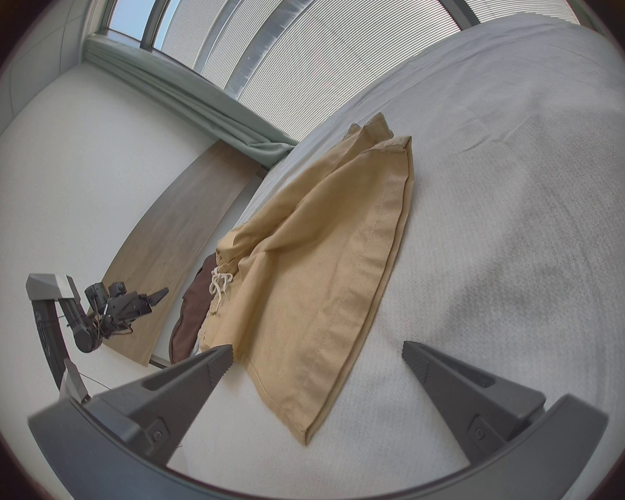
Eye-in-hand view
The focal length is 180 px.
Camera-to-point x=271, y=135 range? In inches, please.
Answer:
43 inches
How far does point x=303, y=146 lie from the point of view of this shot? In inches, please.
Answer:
31 inches
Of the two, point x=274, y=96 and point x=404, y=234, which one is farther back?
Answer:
point x=274, y=96
